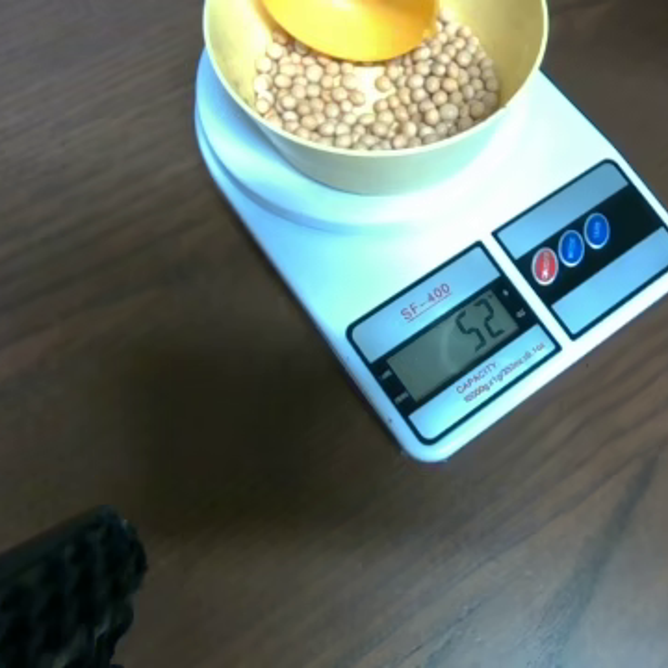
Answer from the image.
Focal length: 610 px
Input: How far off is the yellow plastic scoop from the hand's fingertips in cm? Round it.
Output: 21 cm
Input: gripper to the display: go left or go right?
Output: Right
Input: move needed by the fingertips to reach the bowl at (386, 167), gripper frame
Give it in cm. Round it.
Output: Left: 1 cm / up: 3 cm / forward: 15 cm
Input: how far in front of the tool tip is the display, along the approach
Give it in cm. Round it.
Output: 15 cm
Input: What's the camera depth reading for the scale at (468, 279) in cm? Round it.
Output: 24 cm
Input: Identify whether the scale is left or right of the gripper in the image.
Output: Right
